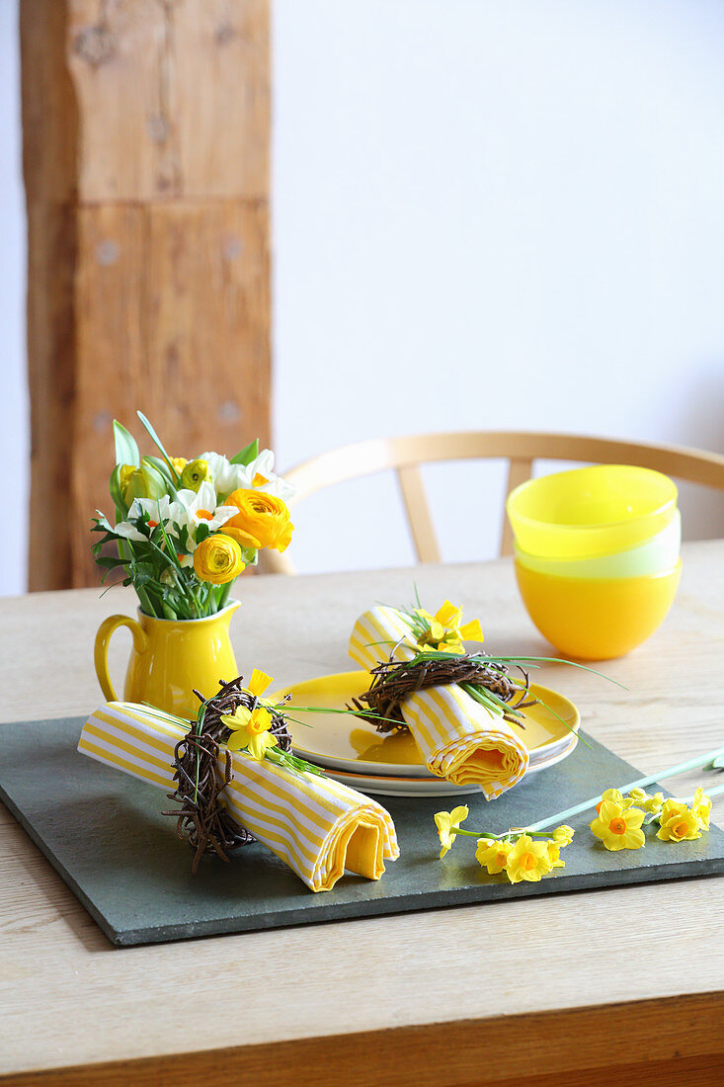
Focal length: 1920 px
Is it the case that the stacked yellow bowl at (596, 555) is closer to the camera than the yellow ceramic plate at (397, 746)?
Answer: no
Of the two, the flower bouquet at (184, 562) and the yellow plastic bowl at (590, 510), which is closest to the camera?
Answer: the flower bouquet
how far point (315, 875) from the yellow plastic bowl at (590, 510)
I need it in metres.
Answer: 0.62 m
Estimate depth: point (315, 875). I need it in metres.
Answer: 1.19 m
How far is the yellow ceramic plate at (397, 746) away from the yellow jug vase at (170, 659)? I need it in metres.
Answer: 0.18 m
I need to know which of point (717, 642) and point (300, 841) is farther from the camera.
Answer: point (717, 642)
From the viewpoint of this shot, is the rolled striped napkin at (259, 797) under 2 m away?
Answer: yes
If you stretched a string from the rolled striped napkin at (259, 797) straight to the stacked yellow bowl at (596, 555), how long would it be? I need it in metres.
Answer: 0.48 m
